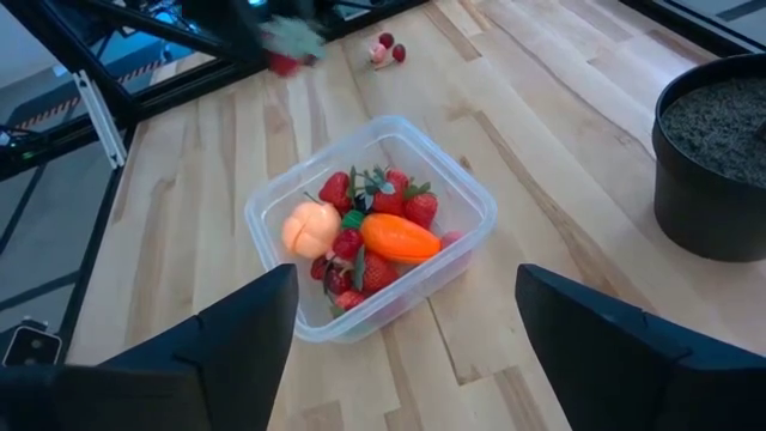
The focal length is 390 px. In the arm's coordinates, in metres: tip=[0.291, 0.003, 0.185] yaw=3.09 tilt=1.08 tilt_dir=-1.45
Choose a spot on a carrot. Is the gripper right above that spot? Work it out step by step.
Carrot: pixel (397, 238)
Spot straight below the gripper: (486, 427)
Error right in the image ≈ -0.046 m
Error up in the image ≈ 0.134 m
Image right, in the arm's axes = (cos(yaw), sin(yaw)) = (cos(3.09), sin(3.09)) = (-0.999, 0.052)
Image up, in the arm's axes = (-sin(yaw), cos(yaw)) = (-0.052, -0.999)
Move = error right * image right + error up * image up = -0.046 * (-0.999, 0.052) + 0.134 * (-0.052, -0.999) = (0.039, -0.136) m
New position = tip + move = (0.291, 0.003) + (0.039, -0.136) = (0.330, -0.133) m
Length of the move = sqrt(0.039^2 + (-0.136)^2) = 0.141 m
Lined up (within 0.02 m)? 0.141 >= 0.02, so no
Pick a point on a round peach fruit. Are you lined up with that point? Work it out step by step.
Round peach fruit: pixel (312, 223)
Spot straight below the gripper: (486, 427)
Error right in the image ≈ -0.119 m
Error up in the image ≈ 0.158 m
Image right, in the arm's axes = (cos(yaw), sin(yaw)) = (cos(3.09), sin(3.09)) = (-0.999, 0.052)
Image up, in the arm's axes = (-sin(yaw), cos(yaw)) = (-0.052, -0.999)
Move = error right * image right + error up * image up = -0.119 * (-0.999, 0.052) + 0.158 * (-0.052, -0.999) = (0.111, -0.164) m
New position = tip + move = (0.291, 0.003) + (0.111, -0.164) = (0.402, -0.161) m
Length of the move = sqrt(0.111^2 + (-0.164)^2) = 0.198 m
Lined up (within 0.02 m)? 0.198 >= 0.02, so no
